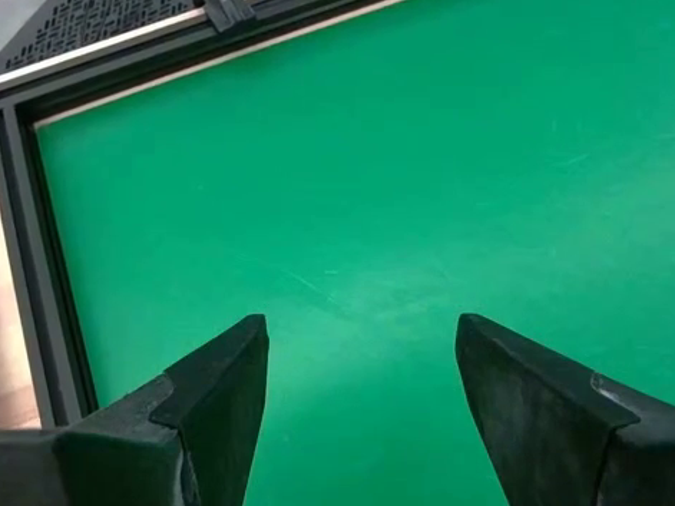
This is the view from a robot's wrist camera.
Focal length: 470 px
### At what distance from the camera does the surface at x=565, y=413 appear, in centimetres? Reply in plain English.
Relative to the camera, the surface at x=565, y=413 sits at a depth of 6.7 centimetres.

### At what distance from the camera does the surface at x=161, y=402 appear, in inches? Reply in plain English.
The camera is separated from the surface at x=161, y=402 by 2.5 inches.

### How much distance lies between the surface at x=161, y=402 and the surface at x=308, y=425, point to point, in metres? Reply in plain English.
Taking depth into account, the surface at x=161, y=402 and the surface at x=308, y=425 are 0.184 metres apart.

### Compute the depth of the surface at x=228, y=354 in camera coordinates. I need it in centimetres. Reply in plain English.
The camera sees the surface at x=228, y=354 at a depth of 8.1 centimetres.

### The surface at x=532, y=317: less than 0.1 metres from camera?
no

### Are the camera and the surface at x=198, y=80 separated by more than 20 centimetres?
yes

